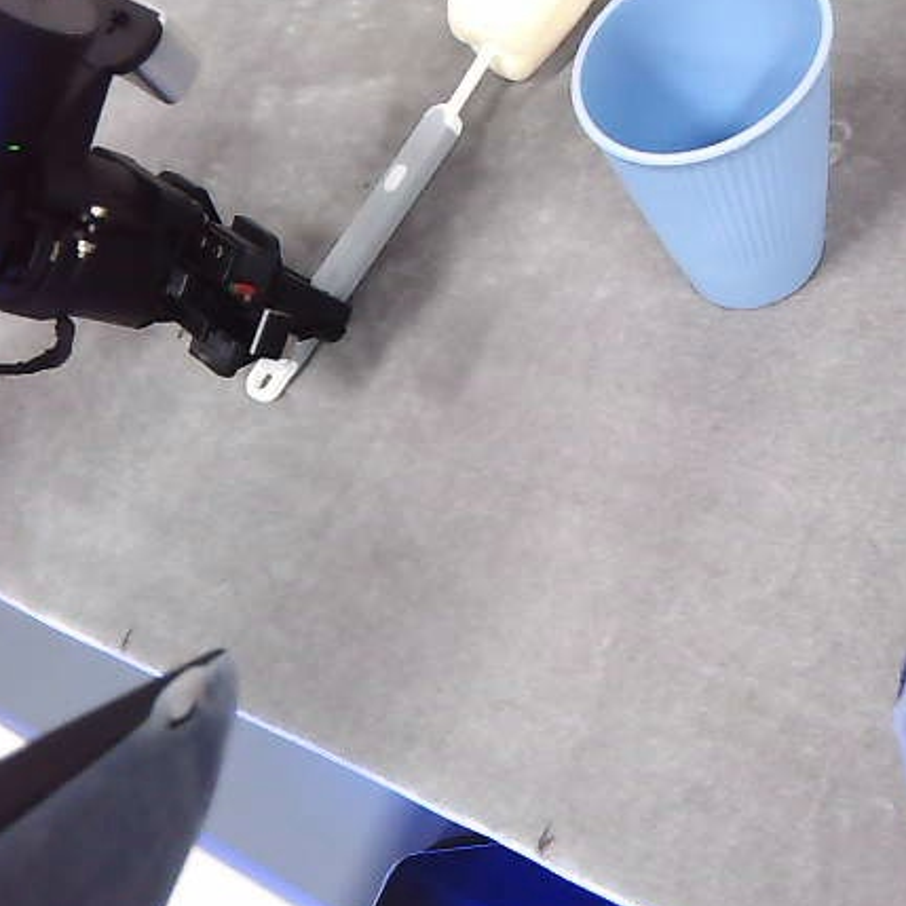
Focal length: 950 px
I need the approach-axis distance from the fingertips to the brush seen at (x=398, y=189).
35.3 cm
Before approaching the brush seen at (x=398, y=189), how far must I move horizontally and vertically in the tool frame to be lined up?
8.1 cm to the left, 4.3 cm up
